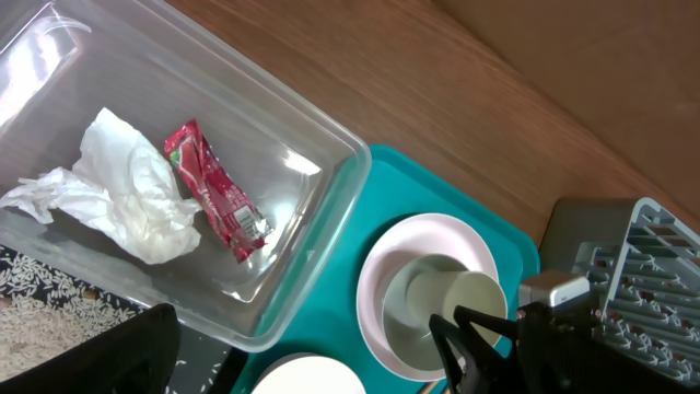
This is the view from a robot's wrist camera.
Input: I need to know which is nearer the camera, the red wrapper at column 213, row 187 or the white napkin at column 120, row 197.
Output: the white napkin
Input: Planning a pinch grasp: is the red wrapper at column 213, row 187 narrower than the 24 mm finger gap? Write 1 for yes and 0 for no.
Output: 0
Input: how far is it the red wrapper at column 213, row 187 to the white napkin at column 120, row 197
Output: 7.4 cm
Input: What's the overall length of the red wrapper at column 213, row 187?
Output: 12.9 cm
